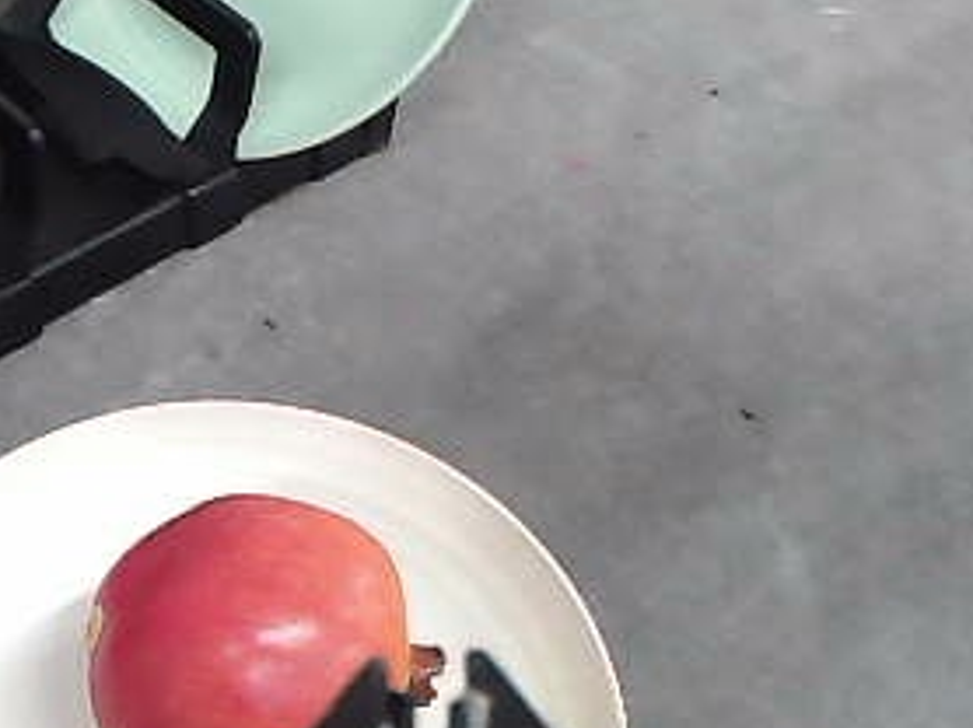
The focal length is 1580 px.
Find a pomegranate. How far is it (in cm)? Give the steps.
Location: (229, 624)
Endpoints: (100, 722), (389, 559)
Span in pixels = √((389 − 100)² + (722 − 559)²) = 332 px
Actual span ≈ 8.0 cm
Depth = focal length × actual span ÷ span in pixels = 1580 × 8.0 ÷ 332 = 38.1 cm
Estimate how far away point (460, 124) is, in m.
0.638
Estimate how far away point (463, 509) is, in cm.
46.9
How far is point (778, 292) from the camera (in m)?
0.601
